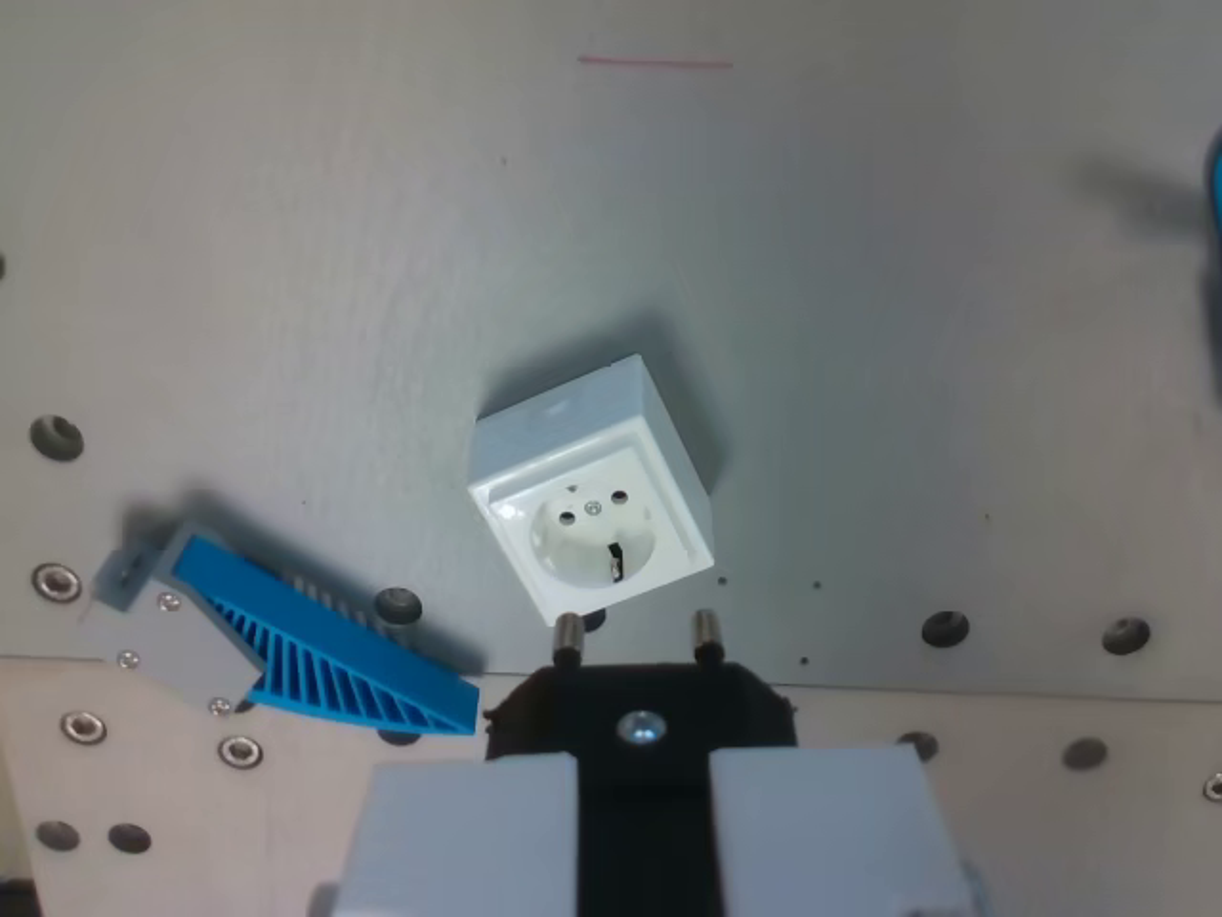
Q: How far should the jaws open to grab the white socket at pixel x=587, y=491? A rough figure will do.
A: 70 mm
Q: depth of the white socket at pixel x=587, y=491
A rough figure will do.
A: 376 mm
